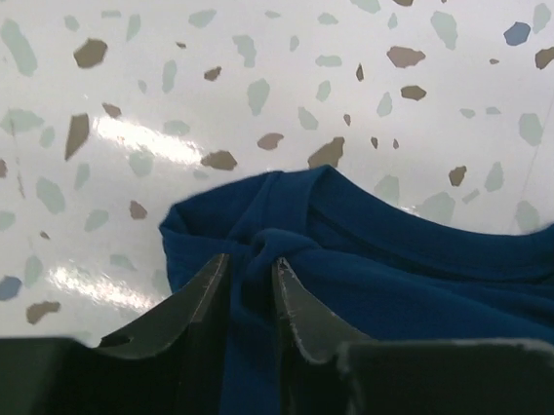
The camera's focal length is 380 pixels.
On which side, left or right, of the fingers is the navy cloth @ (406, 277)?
Right
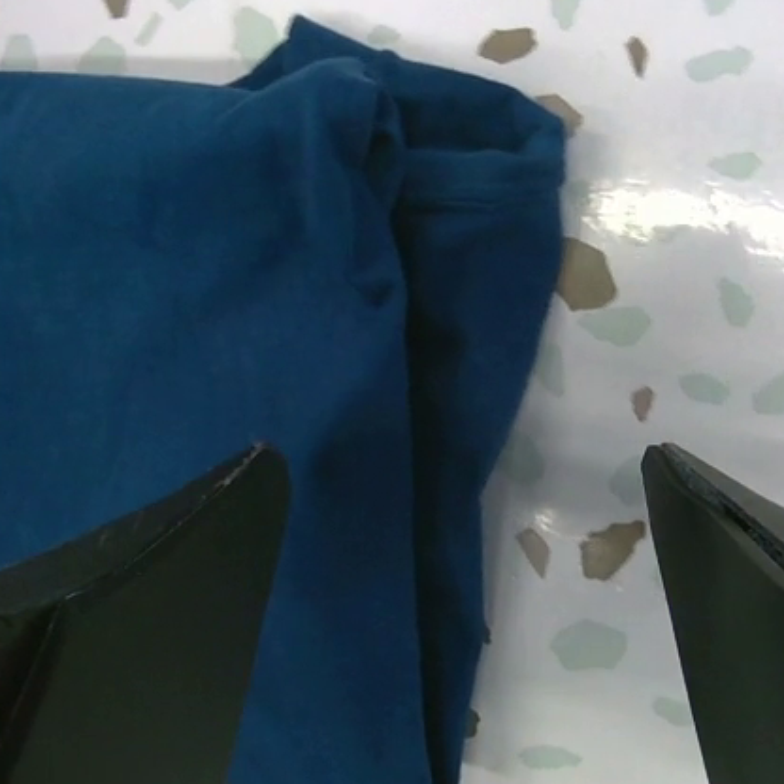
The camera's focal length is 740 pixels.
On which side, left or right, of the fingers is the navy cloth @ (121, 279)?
Left
